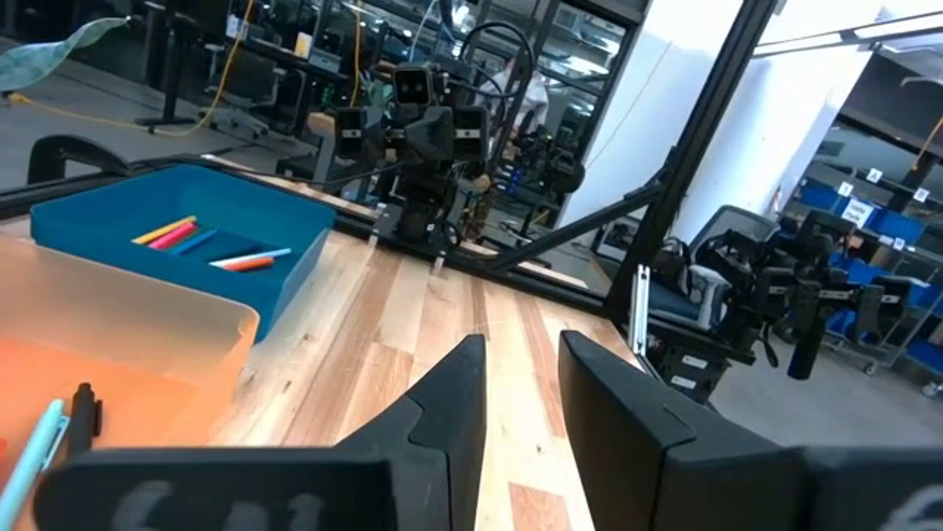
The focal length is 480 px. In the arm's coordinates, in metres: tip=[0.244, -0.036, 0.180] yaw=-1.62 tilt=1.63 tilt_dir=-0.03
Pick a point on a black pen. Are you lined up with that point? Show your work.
Black pen: pixel (86, 407)
Spot straight below the gripper: below the image
Gap right in the image ≈ -0.185 m
Gap up in the image ≈ 0.143 m
Image right, in the arm's axes = (cos(yaw), sin(yaw)) = (cos(-1.62), sin(-1.62)) = (-0.049, -0.999)
Image up, in the arm's axes = (-sin(yaw), cos(yaw)) = (0.999, -0.049)
Move = gap right · image right + gap up · image up = -0.185 · (-0.049, -0.999) + 0.143 · (0.999, -0.049) = (0.152, 0.178) m
Goal = tip + move = (0.244, -0.036) + (0.152, 0.178) = (0.396, 0.142) m
Length of the move = √(0.152² + 0.178²) = 0.234 m
Lined up (within 0.02 m)? 0.234 ≥ 0.02, so no
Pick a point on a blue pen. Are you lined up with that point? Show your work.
Blue pen: pixel (40, 449)
Spot straight below the gripper: below the image
Gap right in the image ≈ -0.184 m
Gap up in the image ≈ 0.111 m
Image right, in the arm's axes = (cos(yaw), sin(yaw)) = (cos(-1.62), sin(-1.62)) = (-0.049, -0.999)
Image up, in the arm's axes = (-sin(yaw), cos(yaw)) = (0.999, -0.049)
Move = gap right · image right + gap up · image up = -0.184 · (-0.049, -0.999) + 0.111 · (0.999, -0.049) = (0.120, 0.178) m
Goal = tip + move = (0.244, -0.036) + (0.120, 0.178) = (0.364, 0.142) m
Length of the move = √(0.120² + 0.178²) = 0.215 m
Lined up (within 0.02 m)? 0.215 ≥ 0.02, so no
